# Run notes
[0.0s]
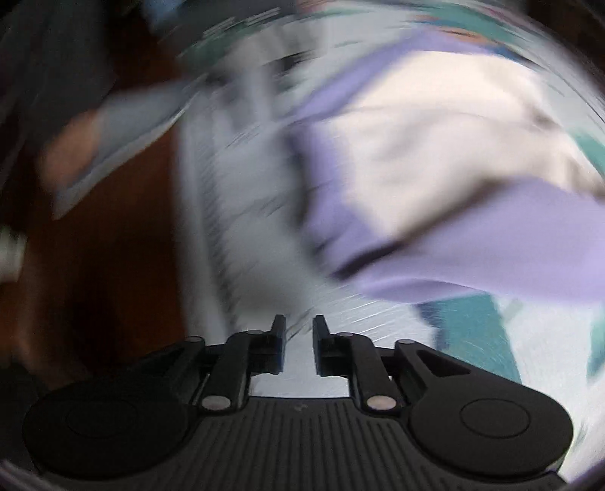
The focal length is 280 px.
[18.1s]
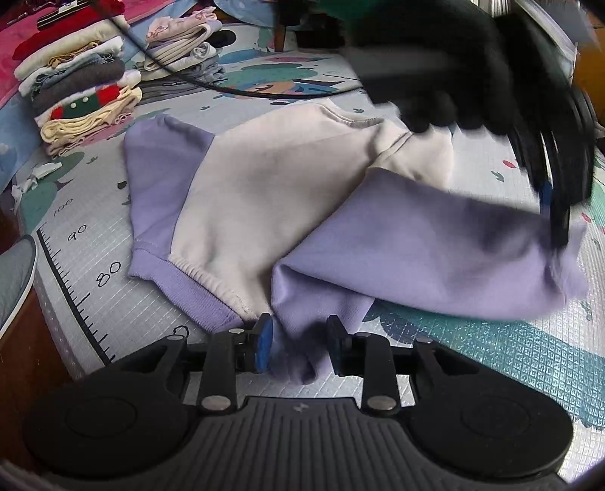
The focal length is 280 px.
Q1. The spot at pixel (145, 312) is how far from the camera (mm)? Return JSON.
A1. {"answer_mm": 188}

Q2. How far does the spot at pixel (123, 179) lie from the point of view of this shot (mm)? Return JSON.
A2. {"answer_mm": 327}

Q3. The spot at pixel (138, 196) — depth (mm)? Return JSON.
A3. {"answer_mm": 281}

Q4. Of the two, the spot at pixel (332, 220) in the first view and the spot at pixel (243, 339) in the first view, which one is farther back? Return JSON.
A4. {"answer": "spot at pixel (332, 220) in the first view"}

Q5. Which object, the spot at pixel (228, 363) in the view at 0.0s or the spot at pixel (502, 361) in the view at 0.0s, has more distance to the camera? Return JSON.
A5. {"answer": "spot at pixel (502, 361) in the view at 0.0s"}

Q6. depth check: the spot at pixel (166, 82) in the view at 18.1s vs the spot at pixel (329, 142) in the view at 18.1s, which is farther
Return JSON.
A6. {"answer": "spot at pixel (166, 82) in the view at 18.1s"}

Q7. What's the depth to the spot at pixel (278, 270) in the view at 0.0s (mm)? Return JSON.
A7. {"answer_mm": 214}

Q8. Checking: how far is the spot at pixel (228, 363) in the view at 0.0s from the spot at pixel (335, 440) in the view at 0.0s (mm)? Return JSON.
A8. {"answer_mm": 40}

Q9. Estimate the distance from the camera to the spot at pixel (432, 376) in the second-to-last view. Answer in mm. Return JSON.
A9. {"answer_mm": 62}

